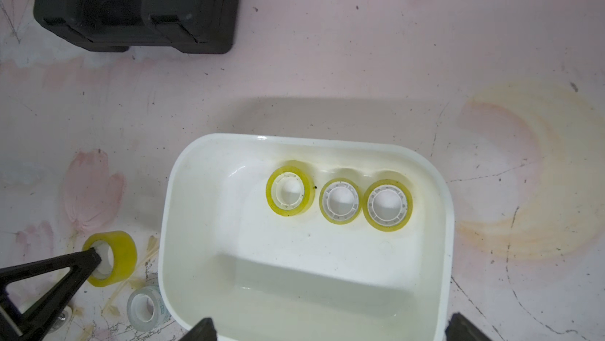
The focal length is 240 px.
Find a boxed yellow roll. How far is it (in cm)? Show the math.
Location: (290, 213)
Endpoints: (277, 169), (302, 212)
Apparent size = √((302 - 277)² + (212 - 169)²) = 50 px
True size ≈ 5.0 cm
Depth = focal length · true size / apparent size = 240 · 5.0 / 50 = 24.0 cm
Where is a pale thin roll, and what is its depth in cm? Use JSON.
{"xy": [325, 206], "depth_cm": 24.7}
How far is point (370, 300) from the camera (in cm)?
24.2
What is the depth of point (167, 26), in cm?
24.9
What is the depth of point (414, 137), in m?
0.24
